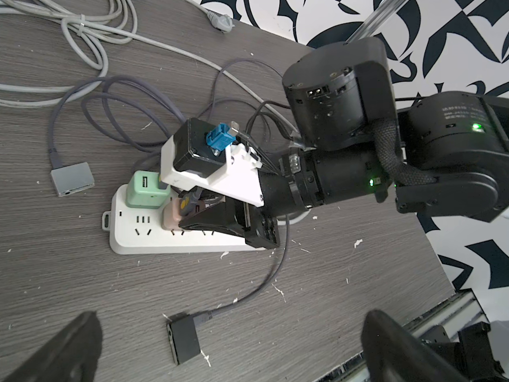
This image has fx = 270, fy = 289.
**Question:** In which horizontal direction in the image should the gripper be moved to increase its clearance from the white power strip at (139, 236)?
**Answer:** Right

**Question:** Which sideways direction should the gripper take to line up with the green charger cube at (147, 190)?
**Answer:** Left

